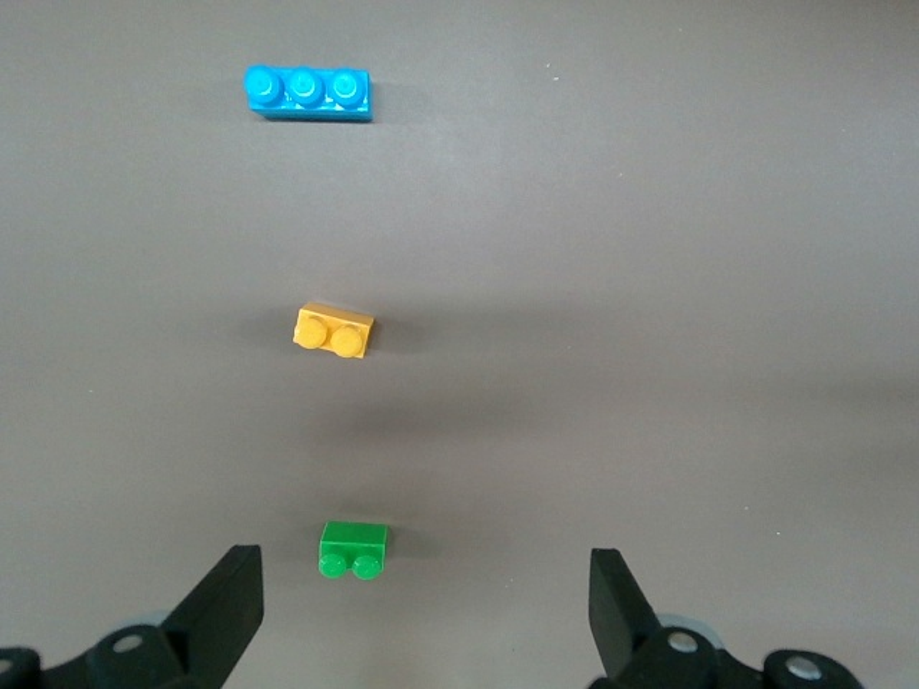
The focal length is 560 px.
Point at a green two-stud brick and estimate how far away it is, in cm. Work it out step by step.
Pixel: (352, 546)
Edge pixels: (319, 548), (383, 552)
Size in the image = sqrt((383 - 319)^2 + (552 - 548)^2) = 64 px
Real size: about 6.2 cm
Depth = focal length * real size / size in the image = 560 * 6.2 / 64 = 54.2 cm
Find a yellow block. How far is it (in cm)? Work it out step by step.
Pixel: (339, 330)
Edge pixels: (297, 322), (367, 339)
Size in the image = sqrt((367 - 297)^2 + (339 - 322)^2) = 72 px
Real size: about 6.0 cm
Depth = focal length * real size / size in the image = 560 * 6.0 / 72 = 46.7 cm
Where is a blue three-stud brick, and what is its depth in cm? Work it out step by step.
Pixel: (282, 92)
Edge pixels: (245, 91), (370, 95)
Size in the image = sqrt((370 - 245)^2 + (95 - 91)^2) = 125 px
Real size: about 9.6 cm
Depth = focal length * real size / size in the image = 560 * 9.6 / 125 = 43.0 cm
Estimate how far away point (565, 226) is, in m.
0.52
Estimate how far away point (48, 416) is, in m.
0.53
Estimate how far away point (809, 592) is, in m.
0.64
